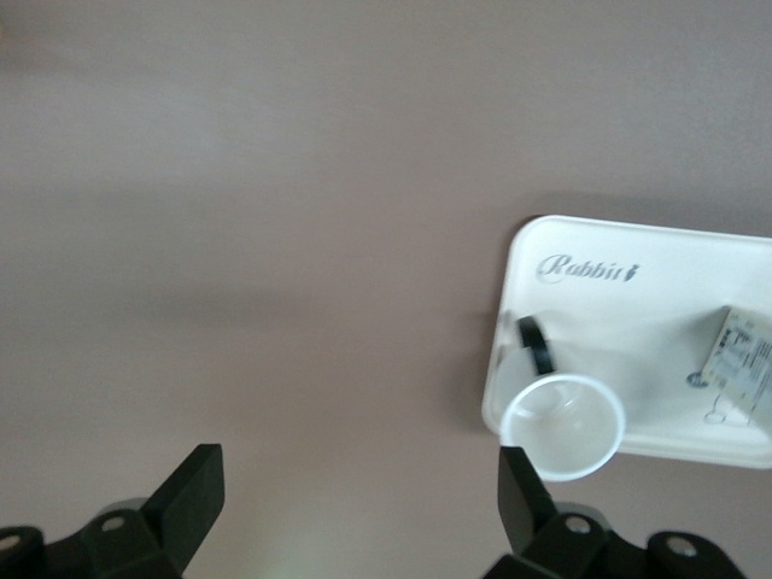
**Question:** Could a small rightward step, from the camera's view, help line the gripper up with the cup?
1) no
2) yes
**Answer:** 2

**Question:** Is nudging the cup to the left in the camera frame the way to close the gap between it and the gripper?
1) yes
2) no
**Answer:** 1

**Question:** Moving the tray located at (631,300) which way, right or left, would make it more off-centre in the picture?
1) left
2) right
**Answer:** 2

